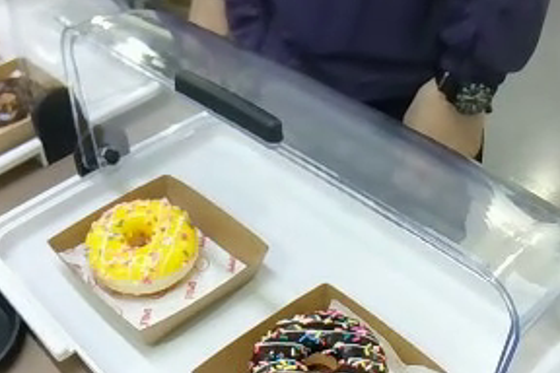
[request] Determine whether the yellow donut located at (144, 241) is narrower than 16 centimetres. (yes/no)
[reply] yes
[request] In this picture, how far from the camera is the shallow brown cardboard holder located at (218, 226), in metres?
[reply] 0.60 metres
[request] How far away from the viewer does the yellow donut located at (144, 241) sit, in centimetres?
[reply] 58 centimetres
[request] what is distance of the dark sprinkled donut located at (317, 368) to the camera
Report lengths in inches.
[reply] 18 inches
